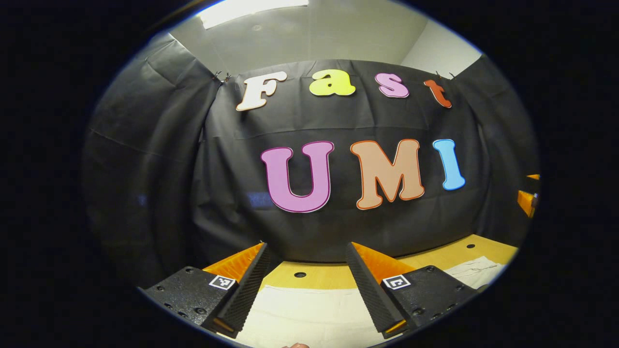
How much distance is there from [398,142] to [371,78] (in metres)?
0.449

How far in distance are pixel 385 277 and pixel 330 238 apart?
58.6cm

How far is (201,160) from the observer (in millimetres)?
665

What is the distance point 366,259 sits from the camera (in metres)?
0.102

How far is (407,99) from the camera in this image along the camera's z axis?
60.3cm

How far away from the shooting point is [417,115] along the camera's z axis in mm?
592

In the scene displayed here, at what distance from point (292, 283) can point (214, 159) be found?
73.8 cm

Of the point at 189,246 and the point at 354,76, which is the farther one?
the point at 354,76

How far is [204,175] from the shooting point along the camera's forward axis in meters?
0.658

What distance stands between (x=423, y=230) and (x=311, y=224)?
54.1 cm

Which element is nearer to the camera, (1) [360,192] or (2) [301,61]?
(1) [360,192]

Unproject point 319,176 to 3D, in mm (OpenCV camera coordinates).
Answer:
(43, -2, 613)

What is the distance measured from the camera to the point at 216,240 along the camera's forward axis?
2.046 ft

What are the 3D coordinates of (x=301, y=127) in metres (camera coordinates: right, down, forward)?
(-0.036, -0.250, 0.650)

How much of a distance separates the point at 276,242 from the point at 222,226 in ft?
0.947

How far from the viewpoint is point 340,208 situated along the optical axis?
1.979 feet

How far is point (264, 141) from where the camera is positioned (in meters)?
0.668

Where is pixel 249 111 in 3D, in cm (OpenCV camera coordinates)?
(-31.0, -39.0, 69.9)

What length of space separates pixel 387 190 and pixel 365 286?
581mm

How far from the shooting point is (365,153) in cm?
59.6
